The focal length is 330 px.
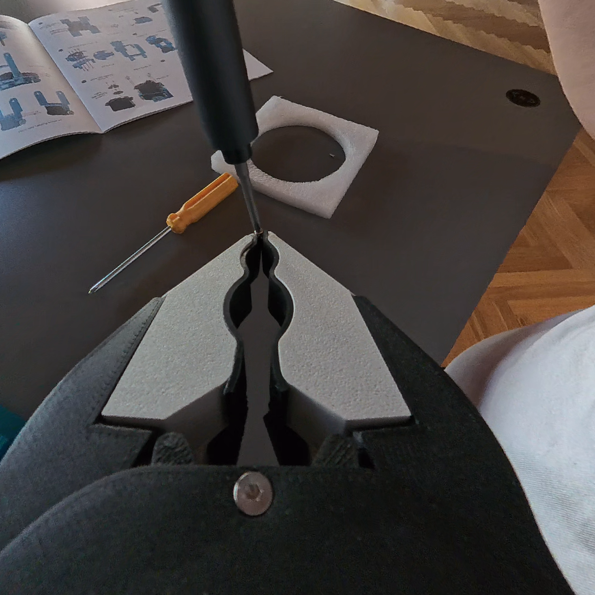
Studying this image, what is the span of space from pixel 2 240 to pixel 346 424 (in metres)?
0.294

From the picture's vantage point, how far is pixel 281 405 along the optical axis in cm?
8.1

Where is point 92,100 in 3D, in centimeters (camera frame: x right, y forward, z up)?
(-22.2, 30.6, 21.3)

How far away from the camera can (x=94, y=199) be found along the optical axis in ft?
0.825

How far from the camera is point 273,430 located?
0.193 meters

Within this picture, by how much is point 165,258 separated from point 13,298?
0.106 m

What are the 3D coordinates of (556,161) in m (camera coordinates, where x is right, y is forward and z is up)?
(0.243, 0.329, 0.134)

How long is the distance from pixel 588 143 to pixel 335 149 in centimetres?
261.5

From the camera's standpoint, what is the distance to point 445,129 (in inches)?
13.29

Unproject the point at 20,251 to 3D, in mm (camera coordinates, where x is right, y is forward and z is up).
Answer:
(-212, 223, 36)

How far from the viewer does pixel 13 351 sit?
7.55 inches

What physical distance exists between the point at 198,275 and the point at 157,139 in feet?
0.865

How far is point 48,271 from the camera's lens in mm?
219

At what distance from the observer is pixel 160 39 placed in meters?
0.377

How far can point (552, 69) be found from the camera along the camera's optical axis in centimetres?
251.7

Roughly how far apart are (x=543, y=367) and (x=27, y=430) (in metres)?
0.234

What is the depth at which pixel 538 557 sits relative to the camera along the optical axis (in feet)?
0.181

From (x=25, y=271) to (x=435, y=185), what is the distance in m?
0.340
